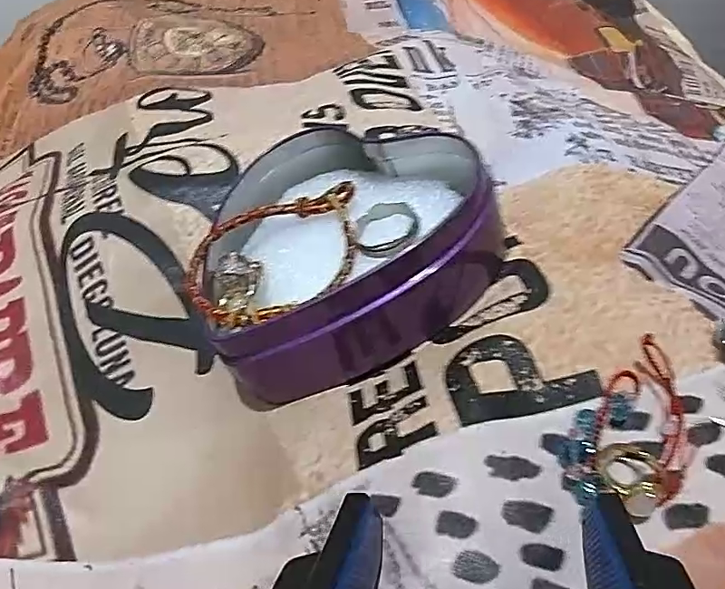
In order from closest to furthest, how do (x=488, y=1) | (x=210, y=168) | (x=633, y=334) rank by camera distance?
(x=633, y=334)
(x=210, y=168)
(x=488, y=1)

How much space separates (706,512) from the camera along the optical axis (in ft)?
0.351

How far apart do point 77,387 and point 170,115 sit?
209mm

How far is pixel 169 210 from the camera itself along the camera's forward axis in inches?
9.38

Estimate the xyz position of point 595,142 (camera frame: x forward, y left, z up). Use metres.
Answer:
(0.235, -0.104, 0.073)

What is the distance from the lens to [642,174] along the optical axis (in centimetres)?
22.5

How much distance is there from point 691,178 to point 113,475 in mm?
284

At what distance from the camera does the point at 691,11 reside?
1.434 metres

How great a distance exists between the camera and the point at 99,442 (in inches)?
6.73

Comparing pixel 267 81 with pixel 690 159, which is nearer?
pixel 690 159

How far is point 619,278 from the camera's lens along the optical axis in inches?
6.53

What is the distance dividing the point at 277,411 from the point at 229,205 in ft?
0.262

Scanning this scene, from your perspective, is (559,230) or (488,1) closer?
(559,230)

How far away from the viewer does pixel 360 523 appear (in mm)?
103

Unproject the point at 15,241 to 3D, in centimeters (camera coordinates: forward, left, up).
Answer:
(22.9, 16.8, 3.1)

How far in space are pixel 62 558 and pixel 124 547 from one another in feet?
0.072

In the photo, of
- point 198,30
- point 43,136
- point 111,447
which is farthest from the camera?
point 198,30

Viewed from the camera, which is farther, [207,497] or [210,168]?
[210,168]

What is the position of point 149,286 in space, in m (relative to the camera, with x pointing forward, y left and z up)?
(0.217, 0.088, 0.005)

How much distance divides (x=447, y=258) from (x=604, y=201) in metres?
0.086

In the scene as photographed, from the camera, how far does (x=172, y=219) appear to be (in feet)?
0.773

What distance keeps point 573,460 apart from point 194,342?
138 millimetres

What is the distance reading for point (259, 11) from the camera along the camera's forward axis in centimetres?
55.8
